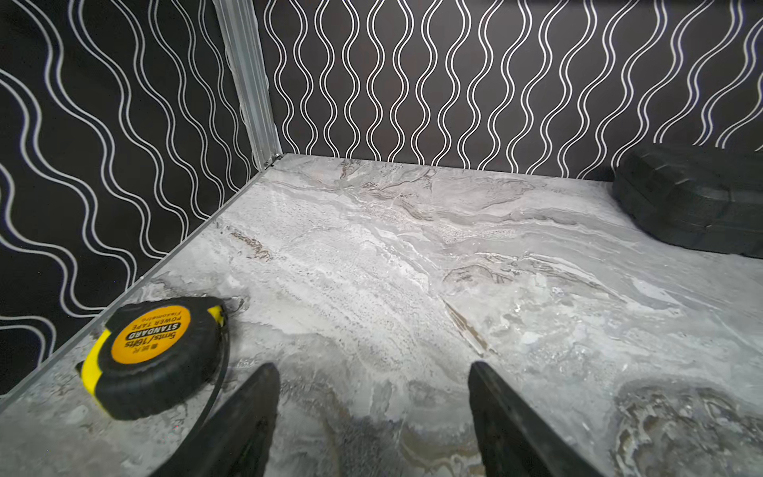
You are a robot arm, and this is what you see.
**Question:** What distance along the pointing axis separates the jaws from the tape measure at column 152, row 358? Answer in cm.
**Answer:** Roughly 4.1 cm.

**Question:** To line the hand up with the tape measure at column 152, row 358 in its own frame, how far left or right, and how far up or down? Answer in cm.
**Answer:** 12.7 cm left, then 4.4 cm down.

